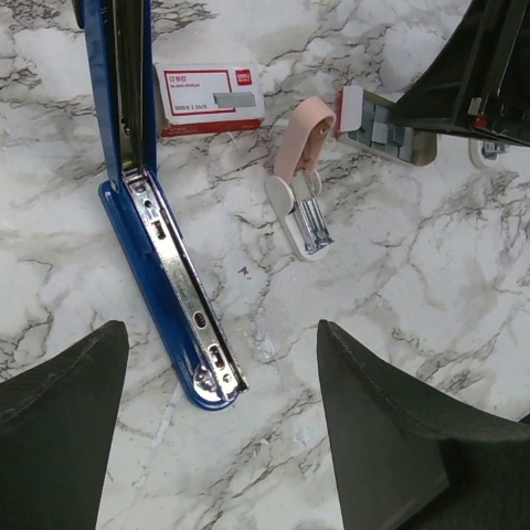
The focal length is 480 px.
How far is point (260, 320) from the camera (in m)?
0.317
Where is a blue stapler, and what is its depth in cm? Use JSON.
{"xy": [114, 21], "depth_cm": 18.5}
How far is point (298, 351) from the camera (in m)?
0.329
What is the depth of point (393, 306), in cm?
36.6
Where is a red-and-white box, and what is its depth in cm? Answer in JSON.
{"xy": [209, 93], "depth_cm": 29.1}
